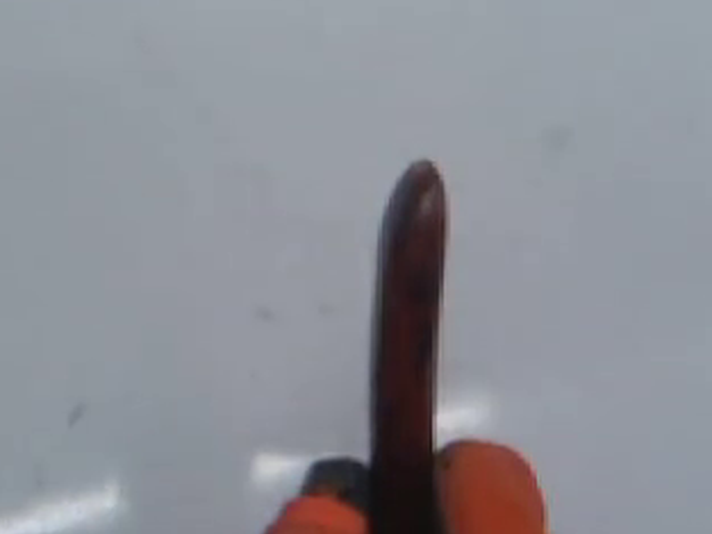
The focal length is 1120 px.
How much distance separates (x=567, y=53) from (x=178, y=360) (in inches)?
2.86

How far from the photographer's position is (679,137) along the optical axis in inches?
6.62

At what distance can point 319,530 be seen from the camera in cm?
10.0

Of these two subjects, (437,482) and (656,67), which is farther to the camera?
(656,67)

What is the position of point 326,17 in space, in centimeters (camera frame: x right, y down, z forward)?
(-0.4, -3.6, 15.9)

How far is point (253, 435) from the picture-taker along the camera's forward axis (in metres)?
0.165

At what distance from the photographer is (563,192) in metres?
0.167

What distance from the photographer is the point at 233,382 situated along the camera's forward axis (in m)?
0.164

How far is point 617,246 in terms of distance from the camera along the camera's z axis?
0.169 metres

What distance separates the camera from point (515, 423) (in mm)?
170

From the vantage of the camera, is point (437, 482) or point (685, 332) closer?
point (437, 482)

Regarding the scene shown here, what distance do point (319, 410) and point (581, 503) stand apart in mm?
44

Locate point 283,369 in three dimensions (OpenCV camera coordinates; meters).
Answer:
(-0.011, 0.015, 0.165)

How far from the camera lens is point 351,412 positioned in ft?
0.548

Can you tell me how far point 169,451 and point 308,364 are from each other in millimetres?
23

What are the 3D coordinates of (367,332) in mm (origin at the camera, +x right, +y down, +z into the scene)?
(2, 10, 166)

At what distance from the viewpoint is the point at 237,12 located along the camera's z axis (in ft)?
0.517

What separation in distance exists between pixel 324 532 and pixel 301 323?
0.067m

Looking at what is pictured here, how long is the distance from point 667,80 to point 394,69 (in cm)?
4.2

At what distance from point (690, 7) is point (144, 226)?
0.284ft

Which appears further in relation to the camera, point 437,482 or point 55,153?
point 55,153
